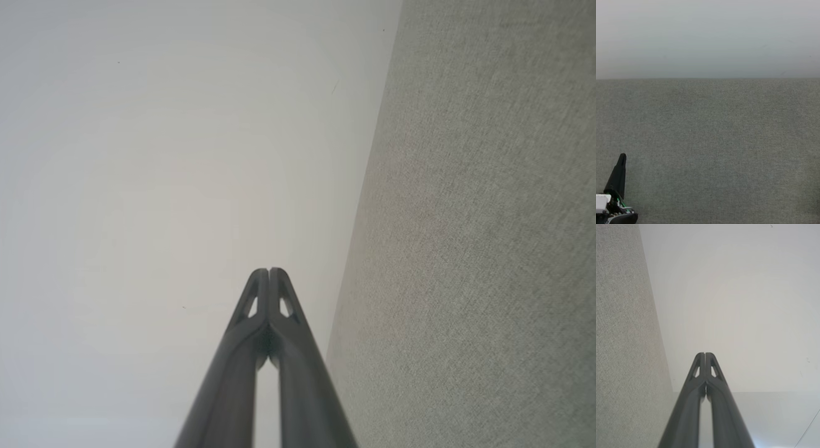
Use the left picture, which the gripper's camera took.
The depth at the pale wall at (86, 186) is 48.9 cm.
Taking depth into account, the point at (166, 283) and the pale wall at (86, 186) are 23.9 cm apart.
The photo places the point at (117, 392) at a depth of 71.3 cm.
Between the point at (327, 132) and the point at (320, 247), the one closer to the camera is the point at (327, 132).
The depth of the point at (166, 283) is 60.8 cm.
